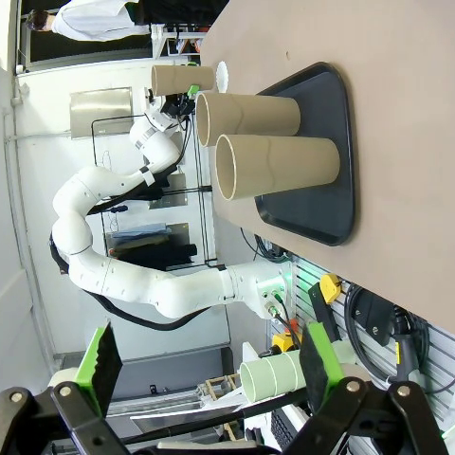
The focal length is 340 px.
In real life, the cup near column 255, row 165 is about 17 cm long.
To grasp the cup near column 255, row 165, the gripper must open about 7 cm.
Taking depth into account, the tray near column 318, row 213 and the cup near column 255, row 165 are 17 cm apart.
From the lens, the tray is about 52 cm away.
